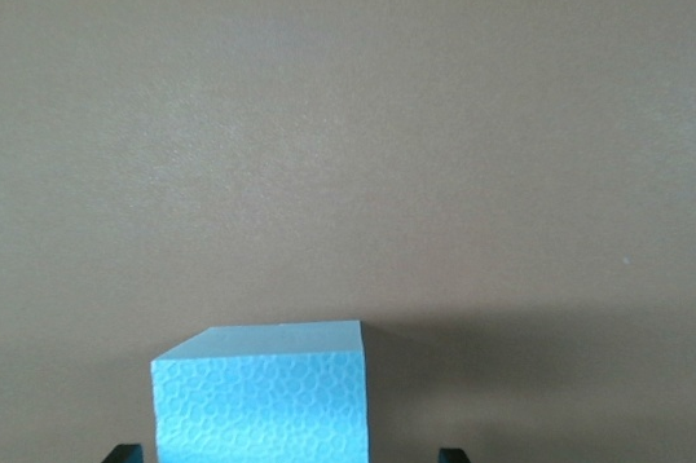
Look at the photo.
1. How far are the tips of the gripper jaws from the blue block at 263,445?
The fingertips are 0.036 m from the blue block at 263,445.
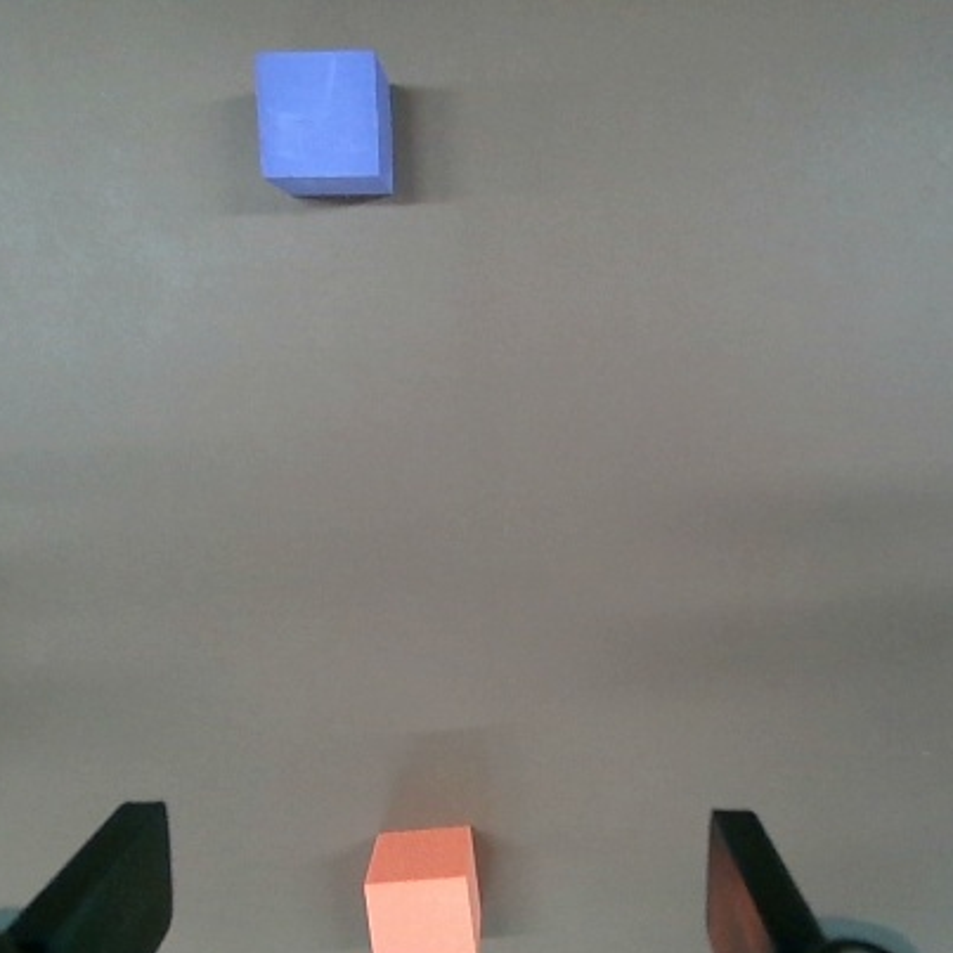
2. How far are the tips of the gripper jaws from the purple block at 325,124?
The fingertips are 0.387 m from the purple block at 325,124.
